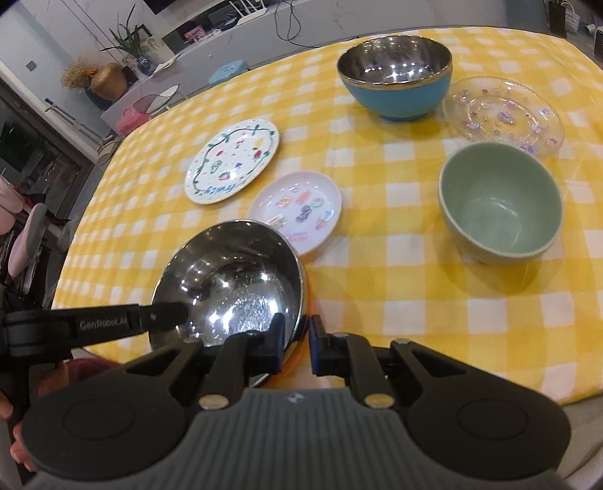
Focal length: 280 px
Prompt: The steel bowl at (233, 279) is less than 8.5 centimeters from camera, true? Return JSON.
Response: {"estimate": false}

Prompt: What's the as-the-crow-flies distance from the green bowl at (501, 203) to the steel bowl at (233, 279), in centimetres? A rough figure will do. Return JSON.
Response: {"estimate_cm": 23}

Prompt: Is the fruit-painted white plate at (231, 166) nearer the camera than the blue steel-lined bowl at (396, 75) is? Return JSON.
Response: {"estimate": false}

